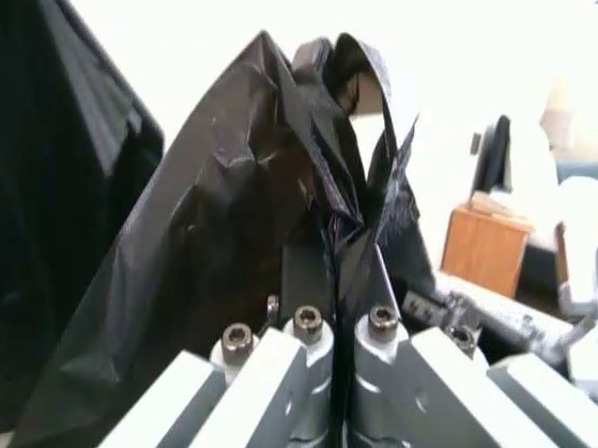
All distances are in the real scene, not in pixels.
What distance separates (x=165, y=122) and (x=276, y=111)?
14.31 inches

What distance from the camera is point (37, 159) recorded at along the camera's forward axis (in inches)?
11.56

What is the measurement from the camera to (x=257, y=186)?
0.13m

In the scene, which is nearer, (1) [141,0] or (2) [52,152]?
(2) [52,152]

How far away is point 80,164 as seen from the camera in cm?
31.8

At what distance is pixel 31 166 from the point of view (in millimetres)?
292

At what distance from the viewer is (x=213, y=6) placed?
1.533 feet

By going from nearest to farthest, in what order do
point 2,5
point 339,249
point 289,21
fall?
point 339,249 → point 2,5 → point 289,21

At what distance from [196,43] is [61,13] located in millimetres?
184

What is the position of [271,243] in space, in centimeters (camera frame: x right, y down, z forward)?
(-1.1, 0.6, 13.5)

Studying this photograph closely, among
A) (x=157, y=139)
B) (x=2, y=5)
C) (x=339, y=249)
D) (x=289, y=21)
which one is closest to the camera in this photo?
(x=339, y=249)

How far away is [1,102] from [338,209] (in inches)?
11.55

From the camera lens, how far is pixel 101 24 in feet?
1.22

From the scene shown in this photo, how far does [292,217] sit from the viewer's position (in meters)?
0.13

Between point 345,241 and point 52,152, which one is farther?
point 52,152

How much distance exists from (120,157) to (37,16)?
0.352ft

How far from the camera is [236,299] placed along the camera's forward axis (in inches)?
5.42

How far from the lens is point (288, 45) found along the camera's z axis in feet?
1.94

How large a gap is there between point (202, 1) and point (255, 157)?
39.5cm

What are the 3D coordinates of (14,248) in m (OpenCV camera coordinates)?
(-0.257, 0.017, 0.305)

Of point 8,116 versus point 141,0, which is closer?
point 8,116

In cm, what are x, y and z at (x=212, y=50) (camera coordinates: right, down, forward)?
(-12.0, -18.0, 48.0)

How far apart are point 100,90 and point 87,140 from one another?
0.04 metres
